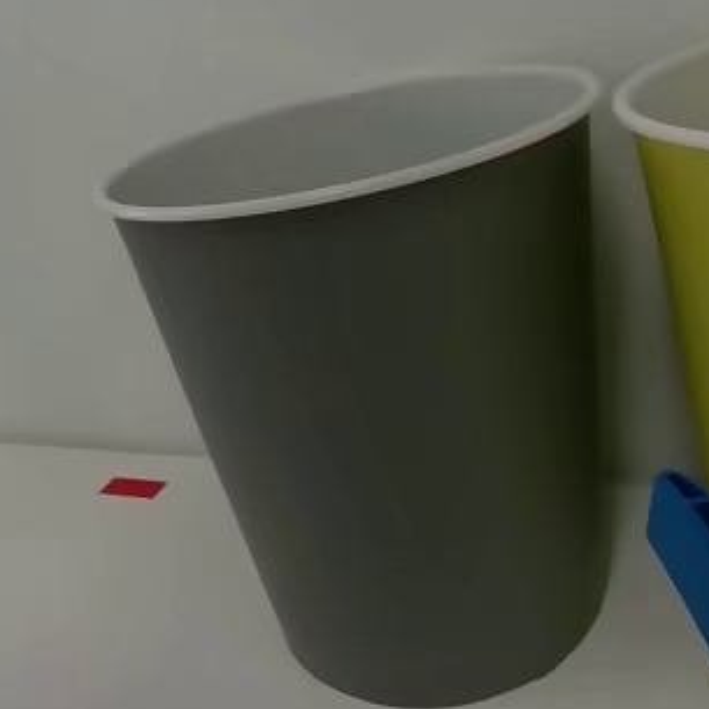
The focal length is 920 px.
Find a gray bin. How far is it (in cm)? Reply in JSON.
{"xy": [387, 394], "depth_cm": 31.9}
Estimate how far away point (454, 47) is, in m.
0.436
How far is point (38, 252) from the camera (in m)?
0.620
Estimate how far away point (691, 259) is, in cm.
28.8
